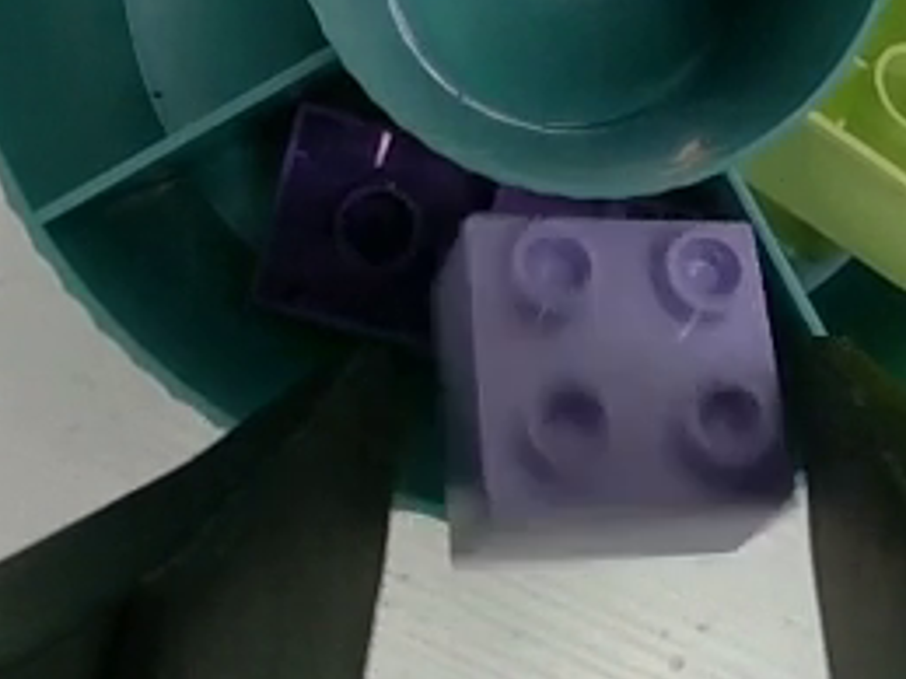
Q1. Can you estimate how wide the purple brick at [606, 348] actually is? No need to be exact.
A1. 3 centimetres.

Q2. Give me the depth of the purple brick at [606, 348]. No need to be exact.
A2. 13 centimetres.

